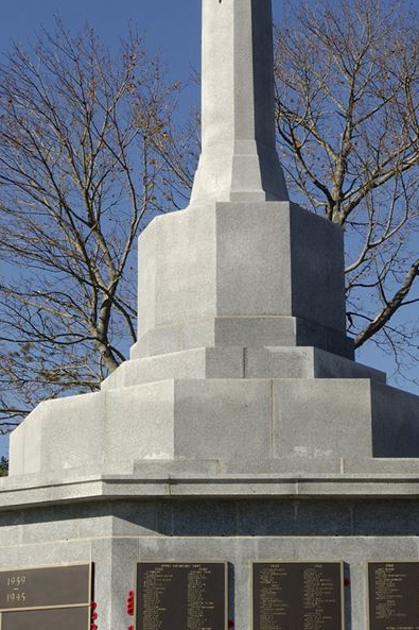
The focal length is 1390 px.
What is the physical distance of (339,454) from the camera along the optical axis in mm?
12432

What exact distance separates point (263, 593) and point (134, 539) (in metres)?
1.19

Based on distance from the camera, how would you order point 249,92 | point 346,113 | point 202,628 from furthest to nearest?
point 346,113
point 249,92
point 202,628

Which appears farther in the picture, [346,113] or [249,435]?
[346,113]

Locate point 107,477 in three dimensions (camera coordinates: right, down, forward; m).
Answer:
(-0.85, 1.36, 11.76)

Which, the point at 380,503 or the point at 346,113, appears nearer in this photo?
the point at 380,503

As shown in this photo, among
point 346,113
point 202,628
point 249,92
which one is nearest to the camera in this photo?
point 202,628

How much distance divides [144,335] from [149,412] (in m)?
1.35

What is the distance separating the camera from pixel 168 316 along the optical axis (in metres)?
13.6

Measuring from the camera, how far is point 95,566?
12.0m

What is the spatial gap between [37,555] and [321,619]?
2584 mm

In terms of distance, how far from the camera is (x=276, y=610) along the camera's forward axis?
38.7ft

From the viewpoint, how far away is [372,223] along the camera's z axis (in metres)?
26.4

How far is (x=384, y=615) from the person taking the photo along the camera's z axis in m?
11.9

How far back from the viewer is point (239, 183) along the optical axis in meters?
13.8

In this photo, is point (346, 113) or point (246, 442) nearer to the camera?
point (246, 442)

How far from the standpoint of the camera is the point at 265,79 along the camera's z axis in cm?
1425

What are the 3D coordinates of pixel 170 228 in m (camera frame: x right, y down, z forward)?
(-0.39, -0.86, 13.92)

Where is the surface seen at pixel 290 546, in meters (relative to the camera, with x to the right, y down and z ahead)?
(0.69, 1.98, 11.94)

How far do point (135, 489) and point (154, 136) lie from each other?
49.9ft

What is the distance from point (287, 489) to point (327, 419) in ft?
3.11

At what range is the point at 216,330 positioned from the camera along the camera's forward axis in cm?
1317

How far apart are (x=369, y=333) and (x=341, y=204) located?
2607mm
